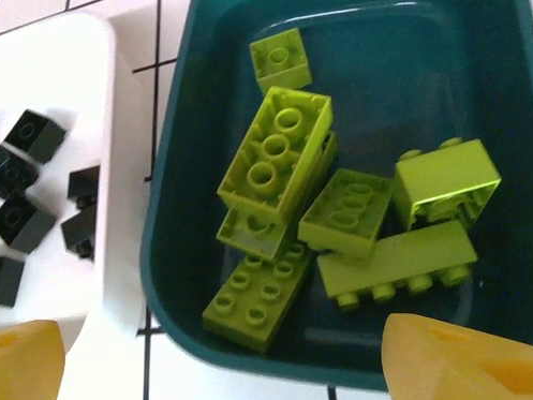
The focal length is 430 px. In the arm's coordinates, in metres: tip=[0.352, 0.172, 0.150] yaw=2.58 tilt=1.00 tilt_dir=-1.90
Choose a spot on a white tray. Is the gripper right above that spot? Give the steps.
White tray: pixel (59, 68)
Where the gripper would land: (287, 368)
Gap right in the image ≈ -0.161 m
Gap up in the image ≈ 0.225 m
Image right, in the arm's axes = (cos(yaw), sin(yaw)) = (cos(2.58), sin(2.58)) = (-0.846, 0.533)
Image up, in the arm's axes = (-sin(yaw), cos(yaw)) = (-0.533, -0.846)
Move = gap right × image right + gap up × image up = -0.161 × (-0.846, 0.533) + 0.225 × (-0.533, -0.846) = (0.016, -0.276) m
Goal = tip + move = (0.352, 0.172) + (0.016, -0.276) = (0.368, -0.104) m
Length of the move = √(0.016² + (-0.276)²) = 0.276 m
Lined up (within 0.02 m)? 0.276 ≥ 0.02, so no
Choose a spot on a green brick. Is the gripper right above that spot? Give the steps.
Green brick: pixel (267, 175)
Where the gripper would land: (287, 368)
Gap right in the image ≈ -0.003 m
Gap up in the image ≈ 0.086 m
Image right, in the arm's axes = (cos(yaw), sin(yaw)) = (cos(2.58), sin(2.58)) = (-0.846, 0.533)
Image up, in the arm's axes = (-sin(yaw), cos(yaw)) = (-0.533, -0.846)
Move = gap right × image right + gap up × image up = -0.003 × (-0.846, 0.533) + 0.086 × (-0.533, -0.846) = (-0.043, -0.074) m
Goal = tip + move = (0.352, 0.172) + (-0.043, -0.074) = (0.309, 0.098) m
Length of the move = √((-0.043)² + (-0.074)²) = 0.086 m
Lined up (within 0.02 m)? 0.086 ≥ 0.02, so no
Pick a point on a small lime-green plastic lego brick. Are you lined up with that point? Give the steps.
Small lime-green plastic lego brick: pixel (408, 260)
Where the gripper would land: (287, 368)
Gap right in the image ≈ 0.052 m
Gap up in the image ≈ 0.043 m
Image right, in the arm's axes = (cos(yaw), sin(yaw)) = (cos(2.58), sin(2.58)) = (-0.846, 0.533)
Image up, in the arm's axes = (-sin(yaw), cos(yaw)) = (-0.533, -0.846)
Move = gap right × image right + gap up × image up = 0.052 × (-0.846, 0.533) + 0.043 × (-0.533, -0.846) = (-0.067, -0.009) m
Goal = tip + move = (0.352, 0.172) + (-0.067, -0.009) = (0.285, 0.163) m
Length of the move = √((-0.067)² + (-0.009)²) = 0.068 m
Lined up (within 0.02 m)? 0.068 ≥ 0.02, so no
